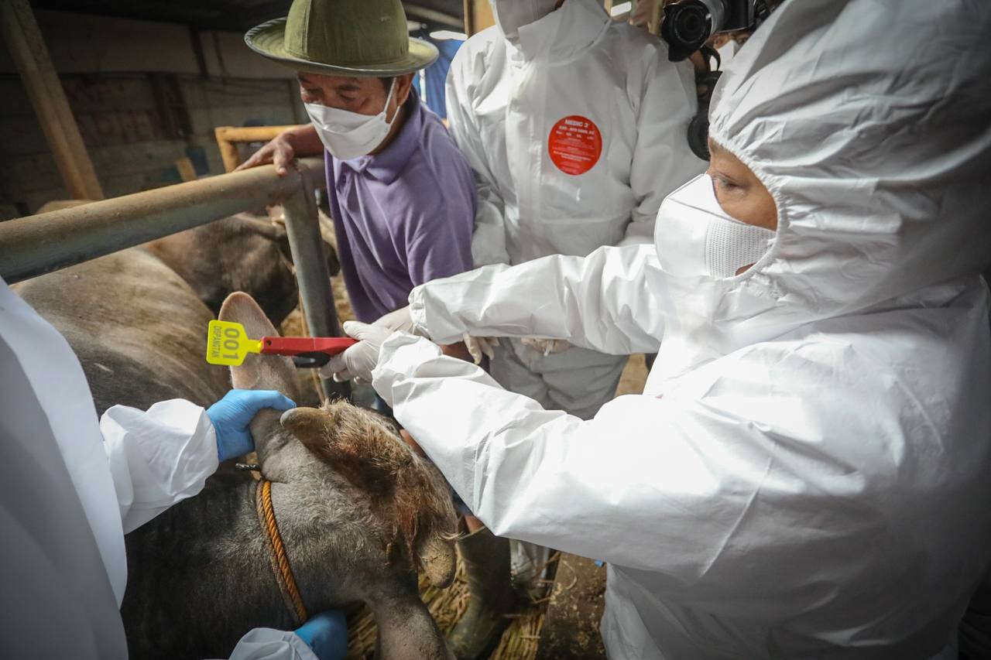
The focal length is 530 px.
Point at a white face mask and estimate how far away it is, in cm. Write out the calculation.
Pixel: (704, 235)
Edge pixels: (657, 212), (758, 258)
Size in pixels = √((758 - 657)² + (258 - 212)²) = 111 px
Actual size ≈ 13.6 cm
Distance from the camera = focal length · actual size / size in pixels = 530 · 13.6 / 111 = 64.9 cm
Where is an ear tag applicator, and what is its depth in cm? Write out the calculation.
Pixel: (240, 345)
Edge pixels: (206, 343), (354, 343)
Size in pixels = 354 - 206 = 148 px
Actual size ≈ 22.9 cm
Distance from the camera = focal length · actual size / size in pixels = 530 · 22.9 / 148 = 82.0 cm
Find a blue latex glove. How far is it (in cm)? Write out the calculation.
Pixel: (241, 417)
Edge pixels: (217, 442), (272, 389)
Size in pixels = √((272 - 217)² + (442 - 389)²) = 76 px
Actual size ≈ 11.7 cm
Distance from the camera = focal length · actual size / size in pixels = 530 · 11.7 / 76 = 81.6 cm
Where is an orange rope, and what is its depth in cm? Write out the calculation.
Pixel: (279, 552)
Edge pixels: (258, 482), (300, 624)
Size in pixels = √((300 - 258)² + (624 - 482)²) = 148 px
Actual size ≈ 21.1 cm
Distance from the camera = focal length · actual size / size in pixels = 530 · 21.1 / 148 = 75.6 cm
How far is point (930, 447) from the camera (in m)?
0.529
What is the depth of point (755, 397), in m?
0.580
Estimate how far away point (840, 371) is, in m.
0.558
